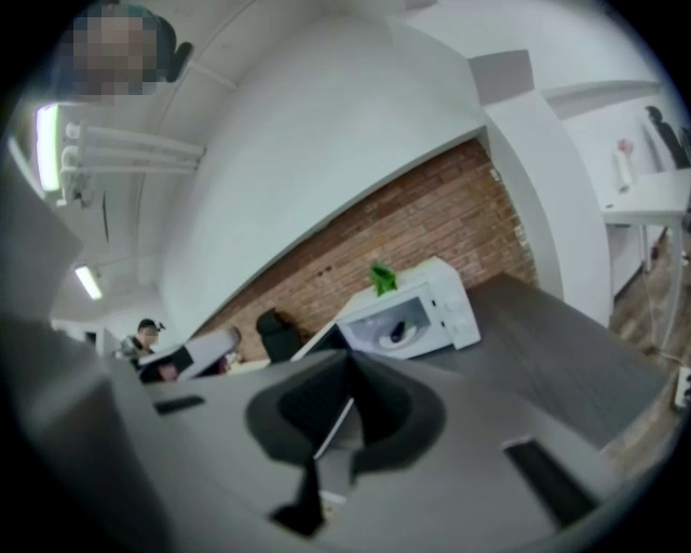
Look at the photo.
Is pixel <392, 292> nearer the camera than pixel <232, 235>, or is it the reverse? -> pixel <392, 292>
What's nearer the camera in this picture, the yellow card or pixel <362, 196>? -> not visible
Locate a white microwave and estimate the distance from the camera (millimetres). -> <432, 308>, 441mm
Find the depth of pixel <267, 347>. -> 1107mm
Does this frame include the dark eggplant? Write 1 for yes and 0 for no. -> 1
